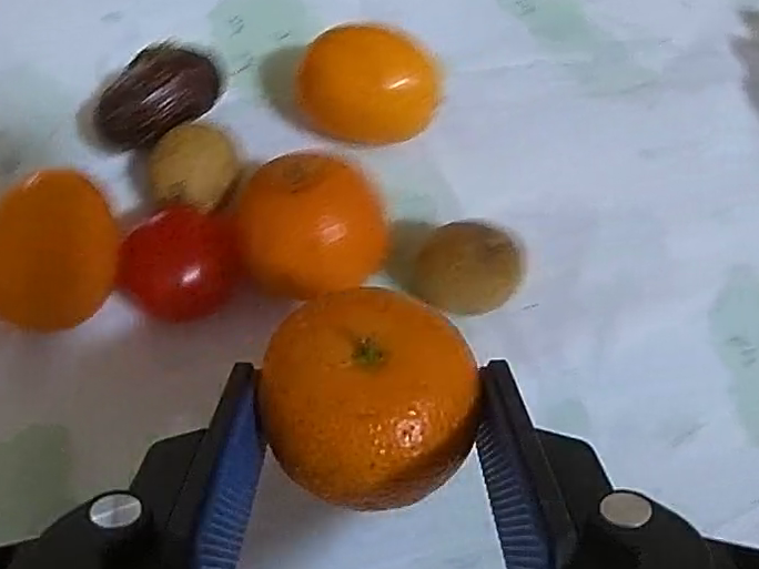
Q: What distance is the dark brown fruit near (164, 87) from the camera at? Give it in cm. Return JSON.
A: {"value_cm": 18}
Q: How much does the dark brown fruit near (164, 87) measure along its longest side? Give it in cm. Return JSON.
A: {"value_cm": 4}
